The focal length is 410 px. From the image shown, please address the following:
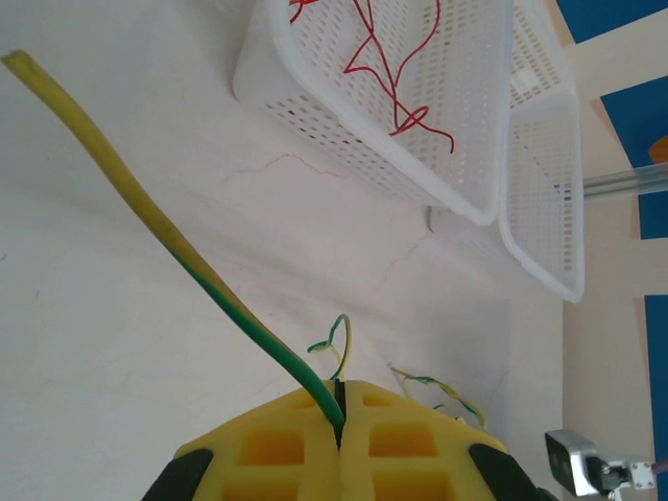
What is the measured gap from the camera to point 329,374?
34.4 cm

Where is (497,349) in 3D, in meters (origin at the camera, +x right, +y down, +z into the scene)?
(0.228, 0.139, 0.574)

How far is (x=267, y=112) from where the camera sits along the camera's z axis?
29.1 centimetres

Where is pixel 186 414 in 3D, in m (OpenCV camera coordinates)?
(-0.093, 0.103, 0.255)

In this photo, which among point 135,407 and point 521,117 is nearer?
point 135,407

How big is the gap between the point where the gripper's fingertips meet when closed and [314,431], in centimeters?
2.5

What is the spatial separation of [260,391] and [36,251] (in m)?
0.167

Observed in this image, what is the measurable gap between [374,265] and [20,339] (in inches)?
10.99

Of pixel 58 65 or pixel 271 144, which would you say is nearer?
pixel 58 65

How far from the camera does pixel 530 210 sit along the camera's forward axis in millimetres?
601

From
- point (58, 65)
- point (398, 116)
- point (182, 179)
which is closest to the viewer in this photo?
point (58, 65)

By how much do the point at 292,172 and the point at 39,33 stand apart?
0.591 feet

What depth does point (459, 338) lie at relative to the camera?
502 mm

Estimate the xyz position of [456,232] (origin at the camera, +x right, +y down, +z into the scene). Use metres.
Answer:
(0.131, -0.019, 0.440)

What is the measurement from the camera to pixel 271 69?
0.772 ft

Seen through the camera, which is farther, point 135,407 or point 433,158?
point 433,158

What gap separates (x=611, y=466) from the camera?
31.4 cm

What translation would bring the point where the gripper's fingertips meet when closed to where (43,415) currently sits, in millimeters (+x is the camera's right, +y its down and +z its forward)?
(-148, 48, 110)

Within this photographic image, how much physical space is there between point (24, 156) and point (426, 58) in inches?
15.73

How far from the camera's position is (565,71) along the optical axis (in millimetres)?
594

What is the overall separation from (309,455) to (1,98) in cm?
24.2

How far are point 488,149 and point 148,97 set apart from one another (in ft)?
0.948

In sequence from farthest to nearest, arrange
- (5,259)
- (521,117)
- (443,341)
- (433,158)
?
(521,117) > (443,341) > (433,158) > (5,259)

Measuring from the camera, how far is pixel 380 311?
39.9 centimetres

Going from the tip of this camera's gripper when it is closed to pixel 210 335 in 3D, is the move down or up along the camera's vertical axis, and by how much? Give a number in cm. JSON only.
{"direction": "down", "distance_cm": 2.2}

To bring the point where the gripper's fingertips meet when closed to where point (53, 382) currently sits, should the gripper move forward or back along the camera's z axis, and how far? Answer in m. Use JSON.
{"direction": "forward", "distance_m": 0.115}

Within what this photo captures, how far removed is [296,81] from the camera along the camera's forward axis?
213 millimetres
